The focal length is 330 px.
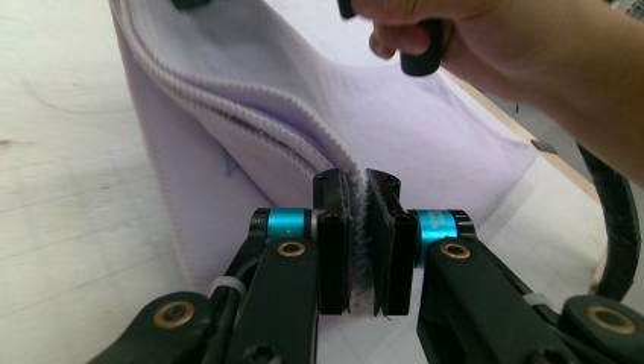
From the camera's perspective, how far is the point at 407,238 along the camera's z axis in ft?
0.253

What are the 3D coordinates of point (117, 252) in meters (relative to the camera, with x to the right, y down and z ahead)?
(-0.093, 0.032, 0.149)

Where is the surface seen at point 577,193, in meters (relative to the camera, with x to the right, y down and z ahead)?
(0.306, 0.014, 0.391)

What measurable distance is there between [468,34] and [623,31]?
6.6 centimetres

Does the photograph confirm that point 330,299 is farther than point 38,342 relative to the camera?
No

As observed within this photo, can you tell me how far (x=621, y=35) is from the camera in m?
0.150

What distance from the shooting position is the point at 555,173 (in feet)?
1.327

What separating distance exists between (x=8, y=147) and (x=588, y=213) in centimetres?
49.9

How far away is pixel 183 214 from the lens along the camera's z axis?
0.519 feet

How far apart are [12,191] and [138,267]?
0.221ft

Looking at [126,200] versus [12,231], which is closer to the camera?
[12,231]

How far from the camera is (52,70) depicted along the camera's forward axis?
205 mm

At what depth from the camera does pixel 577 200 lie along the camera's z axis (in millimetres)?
376

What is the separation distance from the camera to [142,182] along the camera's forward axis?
0.177m

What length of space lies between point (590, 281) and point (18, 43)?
18.14 inches

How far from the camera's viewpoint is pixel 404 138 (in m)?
0.297

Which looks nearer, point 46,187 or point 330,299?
point 330,299
